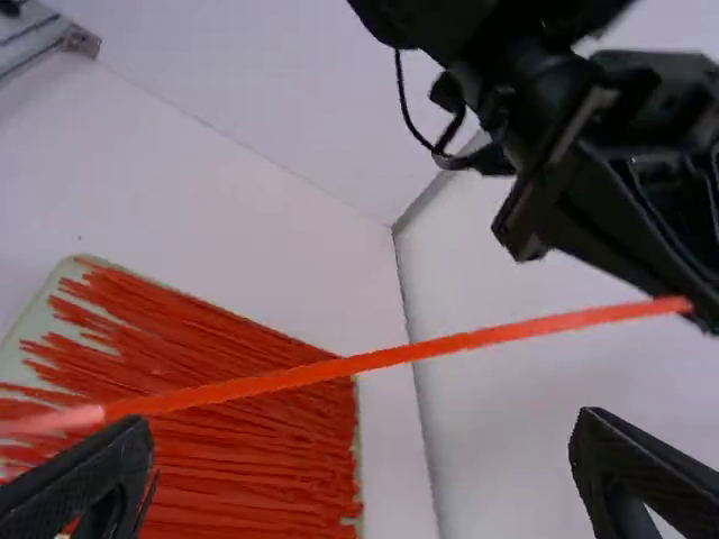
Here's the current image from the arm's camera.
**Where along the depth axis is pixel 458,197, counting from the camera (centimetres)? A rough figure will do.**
Roughly 84 cm

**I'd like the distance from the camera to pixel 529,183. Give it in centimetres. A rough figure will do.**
Roughly 20 cm

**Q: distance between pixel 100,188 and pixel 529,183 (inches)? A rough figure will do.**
Roughly 21 in

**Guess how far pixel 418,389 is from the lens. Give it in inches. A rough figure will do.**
Roughly 28 in

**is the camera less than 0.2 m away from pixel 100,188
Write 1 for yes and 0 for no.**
0

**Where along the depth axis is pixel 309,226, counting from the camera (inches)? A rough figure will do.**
Roughly 31 in

